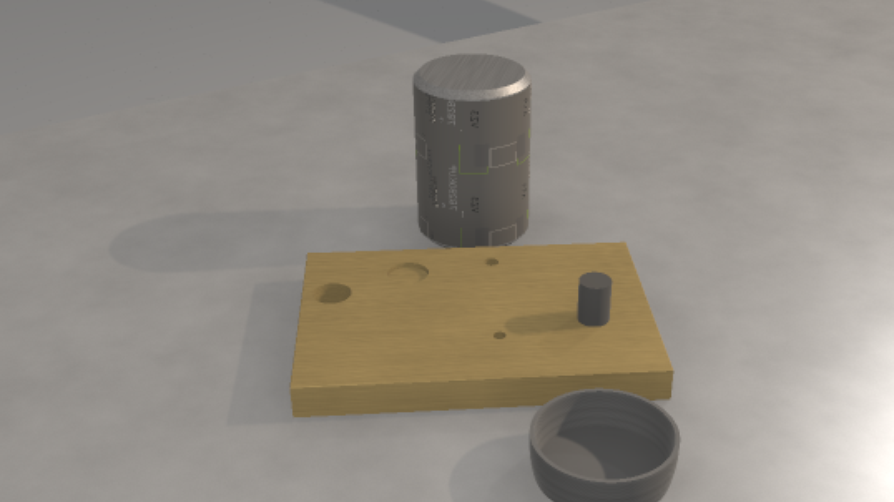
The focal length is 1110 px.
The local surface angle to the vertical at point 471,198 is 0°.
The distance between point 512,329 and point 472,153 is 131 millimeters.
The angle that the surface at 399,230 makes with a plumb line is 90°.
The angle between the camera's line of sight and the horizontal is 29°.
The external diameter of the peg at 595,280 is 18 millimeters.
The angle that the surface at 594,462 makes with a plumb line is 90°.
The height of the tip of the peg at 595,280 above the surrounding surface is 25 millimeters.
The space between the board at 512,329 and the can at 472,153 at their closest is 24 millimeters.
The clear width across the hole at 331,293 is 23 millimeters.
